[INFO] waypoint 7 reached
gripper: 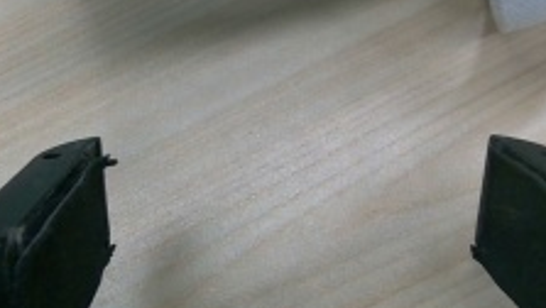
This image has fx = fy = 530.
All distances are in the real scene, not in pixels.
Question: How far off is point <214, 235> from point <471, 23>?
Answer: It's about 0.085m.

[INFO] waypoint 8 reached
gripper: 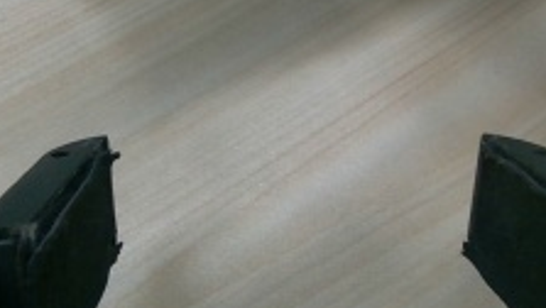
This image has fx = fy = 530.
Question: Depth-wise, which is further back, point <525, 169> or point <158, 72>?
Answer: Probably point <158, 72>.

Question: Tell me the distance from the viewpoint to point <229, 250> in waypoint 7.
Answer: It's 0.124m away.

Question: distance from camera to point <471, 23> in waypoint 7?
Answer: That's 0.138m.

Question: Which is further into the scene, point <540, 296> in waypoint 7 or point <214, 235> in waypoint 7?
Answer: I'd go with point <214, 235> in waypoint 7.

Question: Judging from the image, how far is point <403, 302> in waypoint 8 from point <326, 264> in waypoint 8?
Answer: It comes to 0.019m.

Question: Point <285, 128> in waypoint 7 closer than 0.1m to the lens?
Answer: nope

